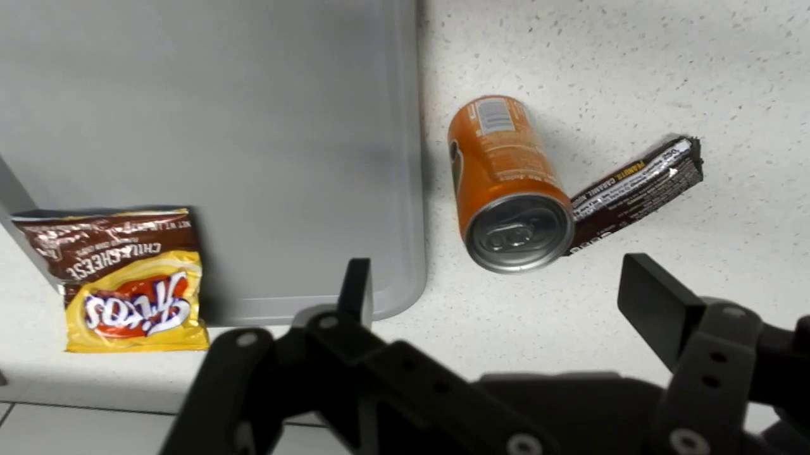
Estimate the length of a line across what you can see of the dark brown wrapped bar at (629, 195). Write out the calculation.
True size: about 3.7 cm
Edge pixels: (615, 171), (643, 217)
Size in the image = sqrt((643 - 615)^2 + (217 - 171)^2) = 54 px
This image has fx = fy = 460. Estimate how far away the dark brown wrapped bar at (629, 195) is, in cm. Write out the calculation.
Depth = focal length * true size / size in the image = 460 * 3.7 / 54 = 31.5 cm
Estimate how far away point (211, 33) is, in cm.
26.1
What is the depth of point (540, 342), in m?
0.455
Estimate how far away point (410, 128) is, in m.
0.287
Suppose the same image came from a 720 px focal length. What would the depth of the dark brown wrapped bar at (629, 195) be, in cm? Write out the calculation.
Depth = focal length * true size / size in the image = 720 * 3.7 / 54 = 49.3 cm
